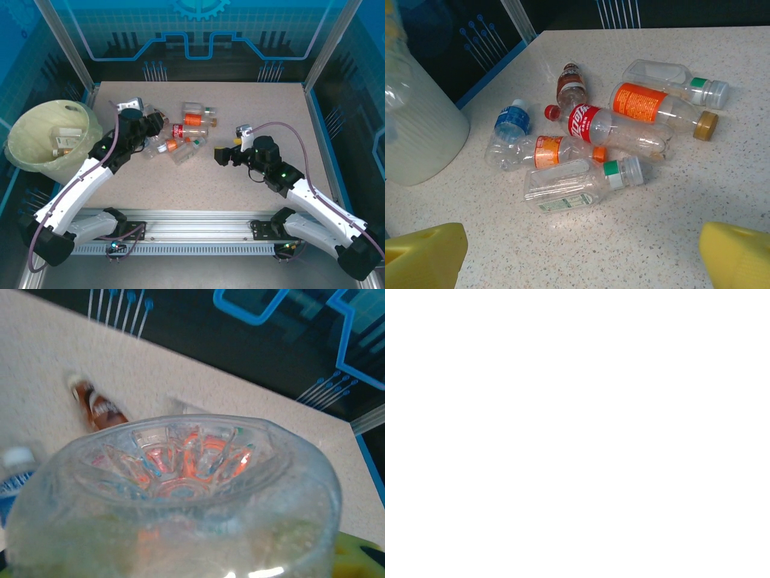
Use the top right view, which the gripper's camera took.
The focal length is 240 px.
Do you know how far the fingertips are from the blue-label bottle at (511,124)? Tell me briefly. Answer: The blue-label bottle at (511,124) is 14.9 inches away.
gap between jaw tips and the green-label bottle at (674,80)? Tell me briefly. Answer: 13.3 inches away.
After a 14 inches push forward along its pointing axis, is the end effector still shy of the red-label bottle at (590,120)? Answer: no
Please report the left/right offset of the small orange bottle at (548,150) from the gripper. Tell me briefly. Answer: 1.9 inches left, approximately.
